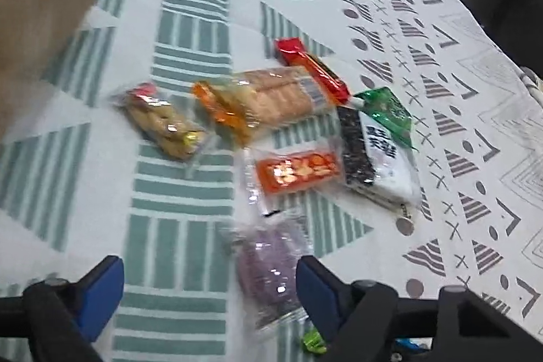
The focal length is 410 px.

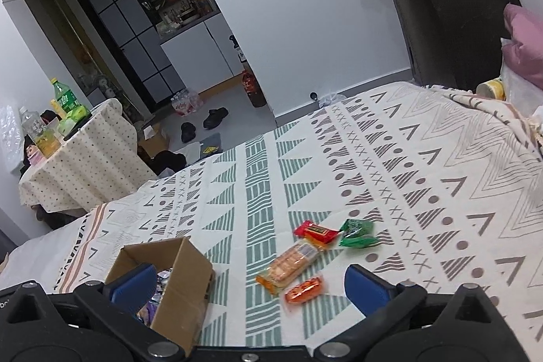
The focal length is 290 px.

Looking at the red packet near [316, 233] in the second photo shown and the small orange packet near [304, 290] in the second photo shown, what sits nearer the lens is the small orange packet.
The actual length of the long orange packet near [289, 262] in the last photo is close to 9 cm.
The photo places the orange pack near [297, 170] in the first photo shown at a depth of 23 cm.
